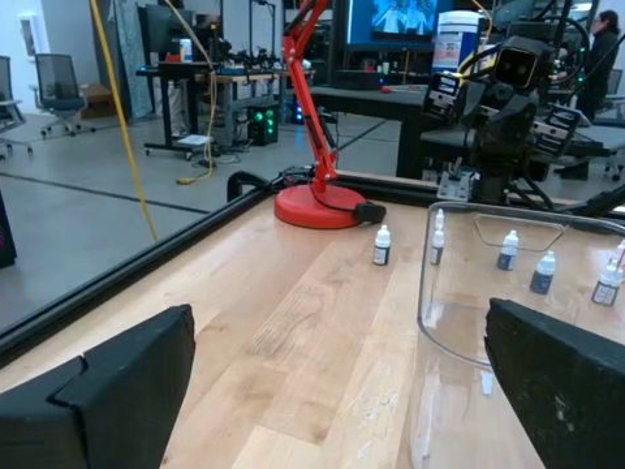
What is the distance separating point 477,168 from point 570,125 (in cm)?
22.6

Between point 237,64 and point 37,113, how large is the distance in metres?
2.719

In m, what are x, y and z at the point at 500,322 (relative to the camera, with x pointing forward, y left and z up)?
(0.099, -0.044, -0.020)

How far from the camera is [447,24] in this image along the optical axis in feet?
3.768

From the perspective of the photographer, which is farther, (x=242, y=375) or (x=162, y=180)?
(x=162, y=180)

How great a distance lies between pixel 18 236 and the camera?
240.4cm

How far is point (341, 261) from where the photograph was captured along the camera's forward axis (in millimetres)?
520

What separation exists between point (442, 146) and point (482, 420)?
0.801 m

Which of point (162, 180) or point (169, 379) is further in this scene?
point (162, 180)

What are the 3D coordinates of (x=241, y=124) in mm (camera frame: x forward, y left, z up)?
(4448, 754, 1163)

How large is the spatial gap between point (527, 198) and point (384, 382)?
1.669 feet

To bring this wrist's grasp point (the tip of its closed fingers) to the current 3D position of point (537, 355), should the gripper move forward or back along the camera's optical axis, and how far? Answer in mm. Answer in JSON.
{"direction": "back", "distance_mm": 24}

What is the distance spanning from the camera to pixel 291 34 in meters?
0.668

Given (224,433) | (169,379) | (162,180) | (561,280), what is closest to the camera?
(169,379)

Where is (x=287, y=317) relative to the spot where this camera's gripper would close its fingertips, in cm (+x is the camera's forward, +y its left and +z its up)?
(29.7, 3.1, -6.0)

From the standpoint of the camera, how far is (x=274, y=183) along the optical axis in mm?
731

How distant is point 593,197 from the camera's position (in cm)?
67.9

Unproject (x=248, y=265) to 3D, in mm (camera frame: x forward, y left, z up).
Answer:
(498, 77, -36)

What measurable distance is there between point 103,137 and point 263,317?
5306 millimetres

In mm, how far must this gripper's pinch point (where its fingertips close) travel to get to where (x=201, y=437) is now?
220

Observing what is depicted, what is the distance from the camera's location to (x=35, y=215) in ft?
8.867

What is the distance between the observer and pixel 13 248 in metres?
2.132

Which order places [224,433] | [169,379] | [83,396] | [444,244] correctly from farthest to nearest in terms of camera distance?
[444,244] → [224,433] → [169,379] → [83,396]

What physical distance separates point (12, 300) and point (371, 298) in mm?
1970

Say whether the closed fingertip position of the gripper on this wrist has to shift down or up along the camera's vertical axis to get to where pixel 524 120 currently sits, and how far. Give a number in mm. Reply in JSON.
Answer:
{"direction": "up", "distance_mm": 153}

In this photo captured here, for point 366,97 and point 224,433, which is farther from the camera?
point 366,97

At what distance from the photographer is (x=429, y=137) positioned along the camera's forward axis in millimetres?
1035
